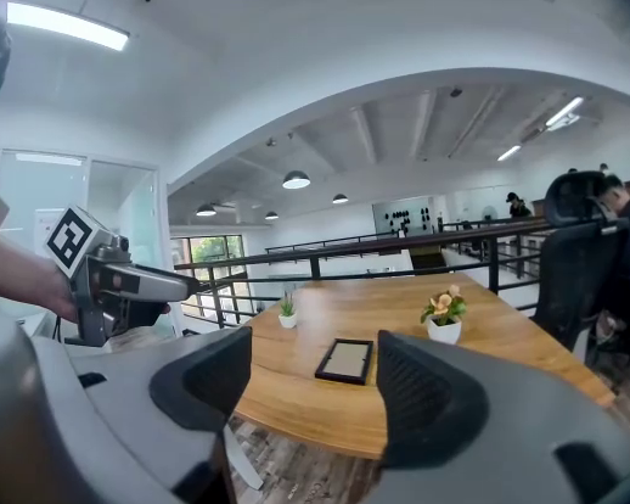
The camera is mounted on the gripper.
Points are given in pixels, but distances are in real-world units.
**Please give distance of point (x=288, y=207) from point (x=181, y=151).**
about 4.49 m

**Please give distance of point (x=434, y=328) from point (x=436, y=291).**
about 0.43 m

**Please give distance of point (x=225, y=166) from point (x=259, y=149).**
about 0.93 m

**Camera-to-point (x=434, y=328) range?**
about 0.39 m

